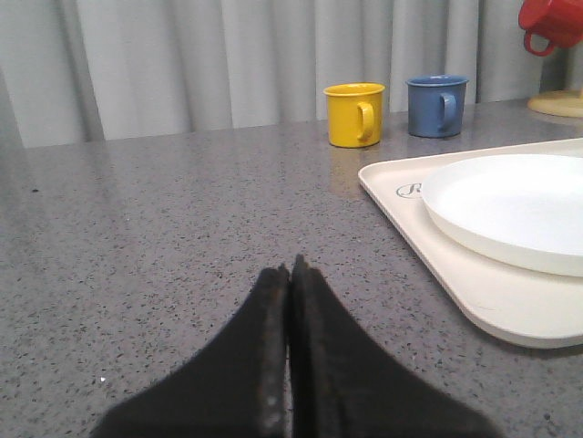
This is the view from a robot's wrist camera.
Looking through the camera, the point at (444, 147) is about 54.8cm away.
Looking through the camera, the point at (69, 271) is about 33.1cm away.
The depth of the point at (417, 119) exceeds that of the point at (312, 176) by 11.0cm.
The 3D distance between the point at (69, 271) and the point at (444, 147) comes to 42.8cm.
